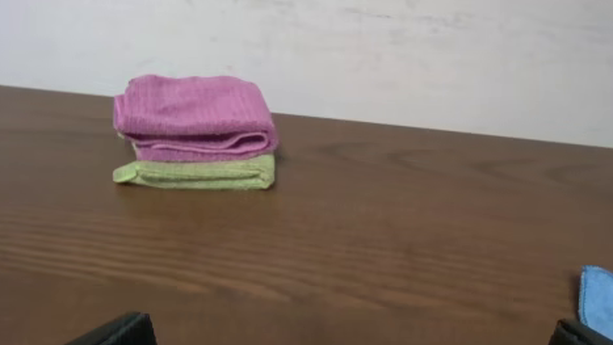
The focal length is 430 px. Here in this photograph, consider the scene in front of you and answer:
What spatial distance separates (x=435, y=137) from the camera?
59.1cm

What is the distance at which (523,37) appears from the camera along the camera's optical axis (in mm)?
559

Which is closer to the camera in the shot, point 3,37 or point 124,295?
point 124,295

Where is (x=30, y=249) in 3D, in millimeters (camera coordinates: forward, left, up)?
(364, 222, -63)

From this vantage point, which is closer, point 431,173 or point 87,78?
point 431,173

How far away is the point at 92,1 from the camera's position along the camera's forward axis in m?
0.600

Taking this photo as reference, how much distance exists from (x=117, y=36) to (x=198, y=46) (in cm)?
11.1

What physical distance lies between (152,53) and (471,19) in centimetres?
44.0

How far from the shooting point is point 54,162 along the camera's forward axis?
1.589ft

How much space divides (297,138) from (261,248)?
0.224 meters

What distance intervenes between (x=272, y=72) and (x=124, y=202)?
0.286 meters

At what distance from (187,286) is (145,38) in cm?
41.1

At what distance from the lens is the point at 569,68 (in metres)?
0.571

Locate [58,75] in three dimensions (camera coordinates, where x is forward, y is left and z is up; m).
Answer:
(0.651, 0.354, 0.139)

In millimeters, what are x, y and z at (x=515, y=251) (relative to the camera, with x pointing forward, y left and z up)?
(381, -196, -74)

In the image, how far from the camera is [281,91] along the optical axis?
2.058 ft

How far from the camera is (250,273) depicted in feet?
1.142

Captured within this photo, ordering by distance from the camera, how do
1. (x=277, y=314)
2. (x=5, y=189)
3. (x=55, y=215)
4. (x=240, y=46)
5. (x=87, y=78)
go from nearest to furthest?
(x=277, y=314), (x=55, y=215), (x=5, y=189), (x=240, y=46), (x=87, y=78)

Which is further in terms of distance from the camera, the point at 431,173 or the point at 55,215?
the point at 431,173

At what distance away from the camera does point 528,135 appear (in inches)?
24.41

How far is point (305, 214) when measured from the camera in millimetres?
421

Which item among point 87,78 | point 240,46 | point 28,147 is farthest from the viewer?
point 87,78

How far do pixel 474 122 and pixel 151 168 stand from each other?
1.471 feet
